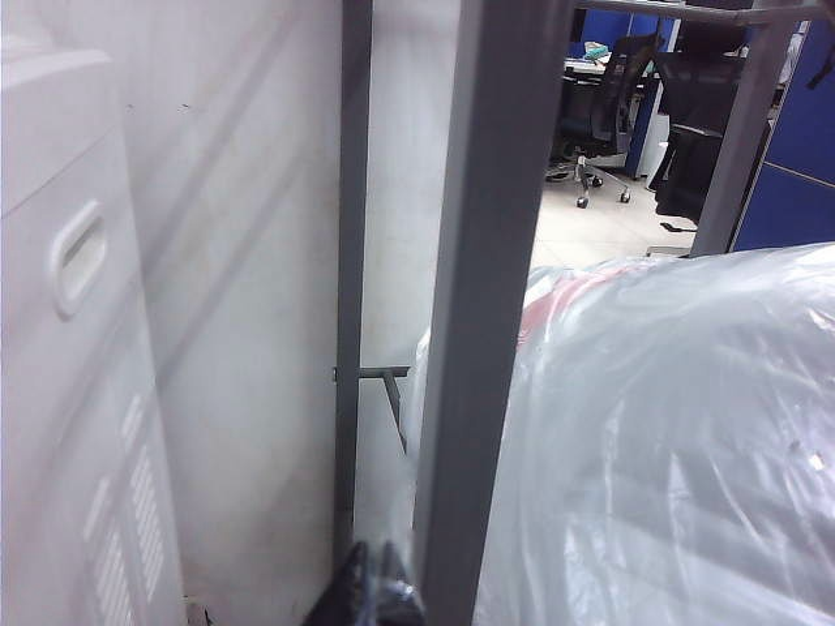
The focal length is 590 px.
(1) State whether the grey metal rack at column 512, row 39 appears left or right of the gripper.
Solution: To line up with the grey metal rack at column 512, row 39, the gripper must shift right.
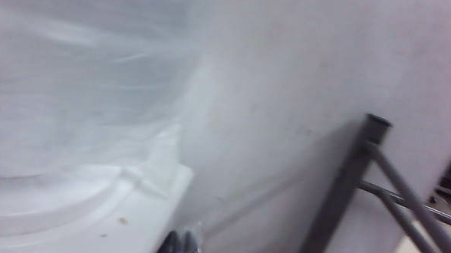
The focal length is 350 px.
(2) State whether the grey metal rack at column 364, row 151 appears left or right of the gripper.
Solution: To line up with the grey metal rack, the gripper must shift right.
